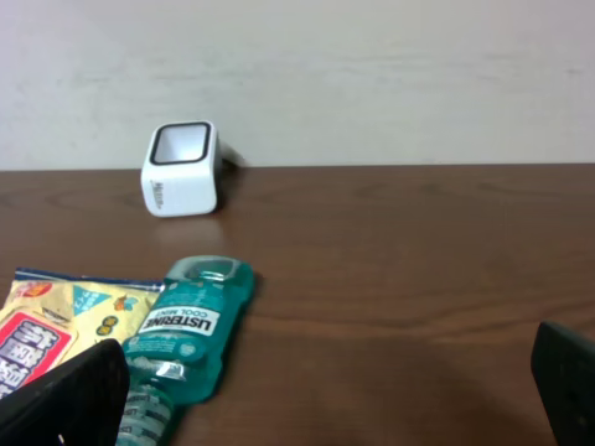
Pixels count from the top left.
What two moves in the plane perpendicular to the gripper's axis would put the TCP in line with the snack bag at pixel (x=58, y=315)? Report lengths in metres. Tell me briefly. Move the gripper 0.199 metres left and 0.120 metres down.
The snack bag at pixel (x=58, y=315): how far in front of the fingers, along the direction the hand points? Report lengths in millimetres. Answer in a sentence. Measured along the approach axis, the fingertips are short of the snack bag at pixel (x=58, y=315) by 173 millimetres.
